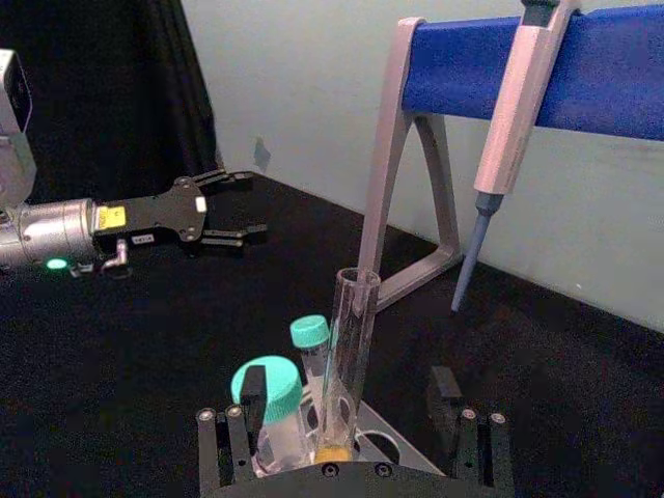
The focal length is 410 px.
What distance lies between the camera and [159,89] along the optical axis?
90.2 cm

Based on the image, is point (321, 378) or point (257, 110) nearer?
point (321, 378)

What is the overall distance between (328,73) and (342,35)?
0.206ft

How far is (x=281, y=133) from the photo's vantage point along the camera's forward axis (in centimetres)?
75.8

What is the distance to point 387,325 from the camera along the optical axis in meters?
0.42

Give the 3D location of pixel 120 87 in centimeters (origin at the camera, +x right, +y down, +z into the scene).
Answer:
(-44.4, -34.4, 86.1)

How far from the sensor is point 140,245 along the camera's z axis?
0.37 meters

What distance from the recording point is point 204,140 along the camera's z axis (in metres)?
0.97

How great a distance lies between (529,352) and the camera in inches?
14.32

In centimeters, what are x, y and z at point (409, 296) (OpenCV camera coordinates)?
(8.9, 5.2, 45.5)

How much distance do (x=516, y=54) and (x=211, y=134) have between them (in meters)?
0.85

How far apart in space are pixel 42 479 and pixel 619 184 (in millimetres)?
518

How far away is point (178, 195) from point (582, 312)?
1.344 feet

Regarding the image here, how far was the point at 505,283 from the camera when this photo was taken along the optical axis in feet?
1.50

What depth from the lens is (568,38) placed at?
0.812ft

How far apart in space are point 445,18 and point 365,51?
12.8 centimetres

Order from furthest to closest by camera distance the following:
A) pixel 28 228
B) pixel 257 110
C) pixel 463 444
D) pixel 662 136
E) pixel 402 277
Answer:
pixel 257 110 > pixel 402 277 > pixel 28 228 > pixel 662 136 > pixel 463 444

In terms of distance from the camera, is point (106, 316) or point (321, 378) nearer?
point (321, 378)

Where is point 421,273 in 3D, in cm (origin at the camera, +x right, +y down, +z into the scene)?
(10.5, 2.8, 46.9)

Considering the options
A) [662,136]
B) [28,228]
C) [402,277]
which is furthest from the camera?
[402,277]

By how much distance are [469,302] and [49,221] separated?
0.40 meters

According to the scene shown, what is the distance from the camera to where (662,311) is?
0.37 m
